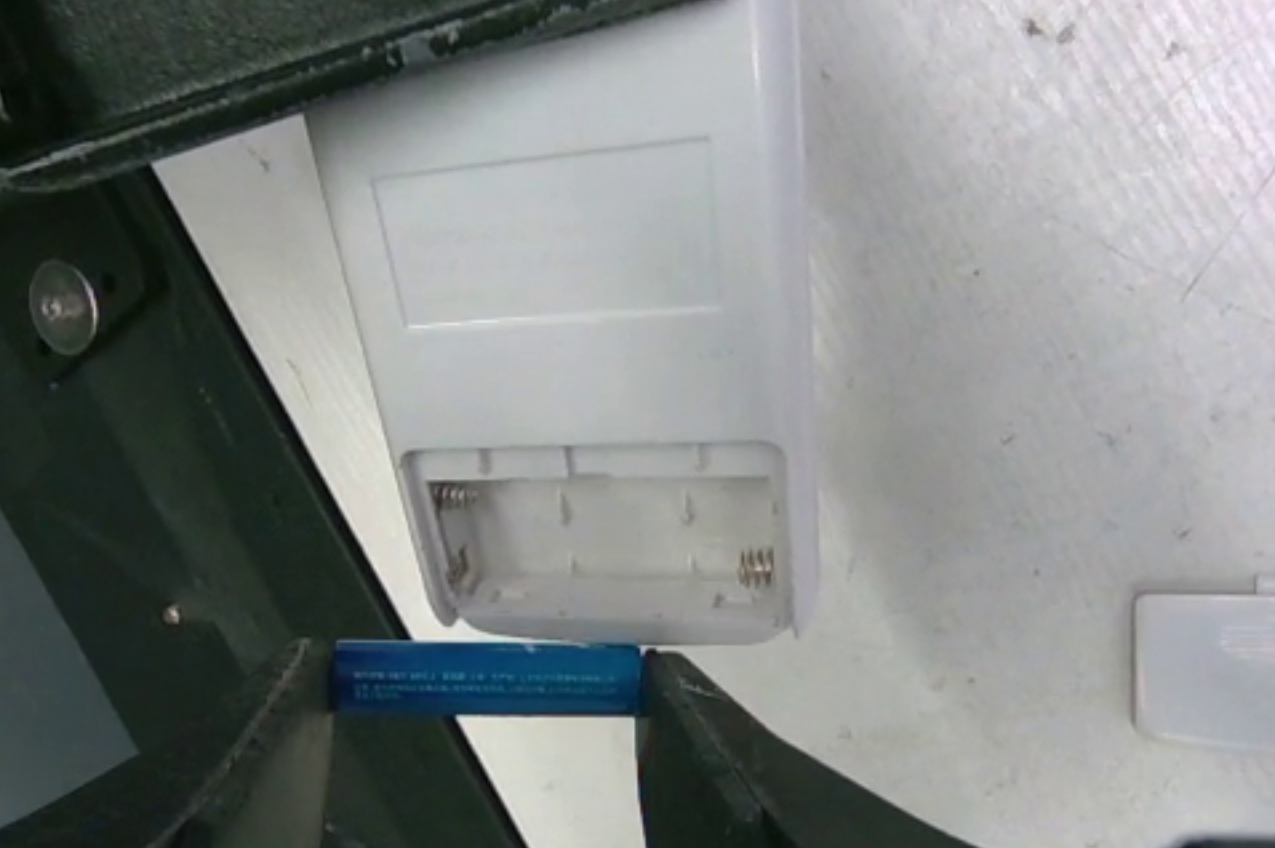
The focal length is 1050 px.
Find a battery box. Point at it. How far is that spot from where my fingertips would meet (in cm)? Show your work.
Where the fingertips would meet: pixel (483, 670), depth ≈ 14.9 cm
Battery box: pixel (604, 542), depth ≈ 14.0 cm
Forward = object depth − fingertip depth = 14.0 − 14.9 = -0.9 cm
Right of the fingertips ≈ 1.6 cm
Down from the fingertips ≈ -1.8 cm
Distance = √(forward² + right² + down²) = √((-0.9)² + 1.6² + (-1.8)²) = 2.6 cm
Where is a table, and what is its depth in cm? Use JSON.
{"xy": [1073, 302], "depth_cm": 21.8}
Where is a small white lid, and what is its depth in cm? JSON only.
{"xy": [1252, 670], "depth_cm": 22.0}
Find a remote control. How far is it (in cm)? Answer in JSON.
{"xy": [593, 225], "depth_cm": 11.2}
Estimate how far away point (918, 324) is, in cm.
23.2
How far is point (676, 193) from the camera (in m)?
0.11
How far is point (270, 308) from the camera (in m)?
0.31
